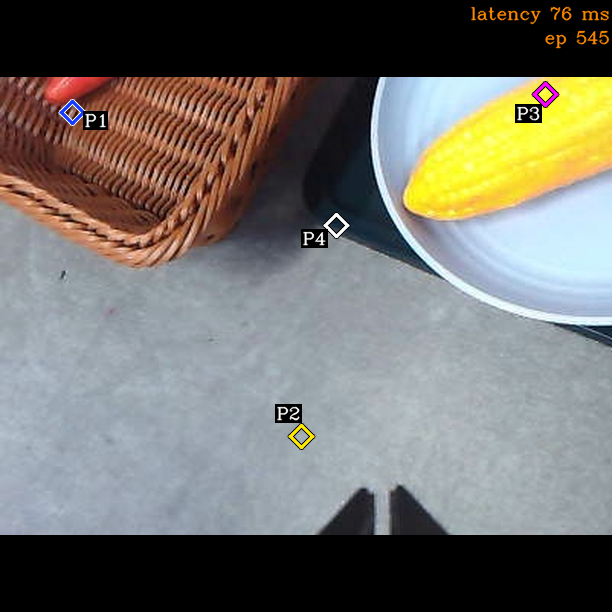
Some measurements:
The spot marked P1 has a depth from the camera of 428 mm.
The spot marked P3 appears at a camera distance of 264 mm.
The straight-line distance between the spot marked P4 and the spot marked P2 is 102 mm.
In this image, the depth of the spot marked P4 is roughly 333 mm.
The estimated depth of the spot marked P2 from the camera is 308 mm.
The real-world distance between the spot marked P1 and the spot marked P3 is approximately 283 mm.
